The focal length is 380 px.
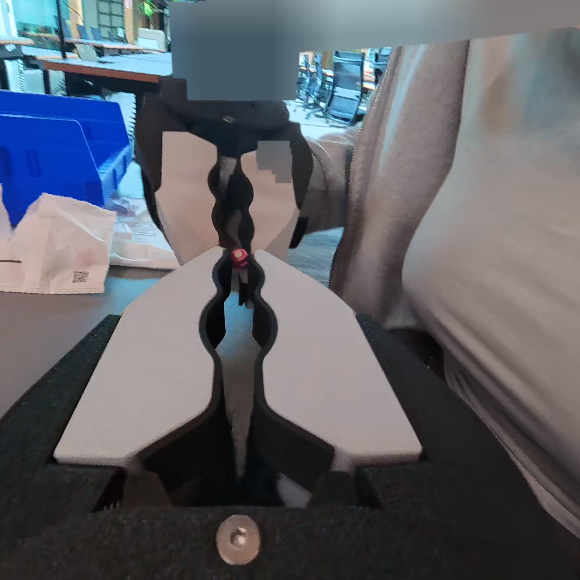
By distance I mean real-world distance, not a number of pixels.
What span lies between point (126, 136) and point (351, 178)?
0.337 m

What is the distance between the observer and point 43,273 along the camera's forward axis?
0.867 ft

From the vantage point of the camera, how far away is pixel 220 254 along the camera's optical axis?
11.8 centimetres

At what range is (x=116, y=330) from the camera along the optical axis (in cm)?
8.6

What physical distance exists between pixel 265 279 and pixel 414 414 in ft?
0.171

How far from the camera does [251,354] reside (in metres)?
0.253

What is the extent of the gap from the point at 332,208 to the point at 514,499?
11.38 inches

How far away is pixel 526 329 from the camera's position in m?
0.190

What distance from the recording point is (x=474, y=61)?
236 millimetres

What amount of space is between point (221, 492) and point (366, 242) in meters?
0.223

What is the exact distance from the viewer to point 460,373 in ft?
0.879

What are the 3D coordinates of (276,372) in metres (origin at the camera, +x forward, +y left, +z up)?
(0.080, 0.004, -0.017)

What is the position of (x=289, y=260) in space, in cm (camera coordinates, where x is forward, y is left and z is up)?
(37.9, 0.4, 3.1)

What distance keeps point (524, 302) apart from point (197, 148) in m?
0.170

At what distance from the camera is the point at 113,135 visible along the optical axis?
18.66 inches

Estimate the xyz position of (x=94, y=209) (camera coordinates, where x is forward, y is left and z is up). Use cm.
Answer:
(30.2, 17.0, 7.0)

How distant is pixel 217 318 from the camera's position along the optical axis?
100mm
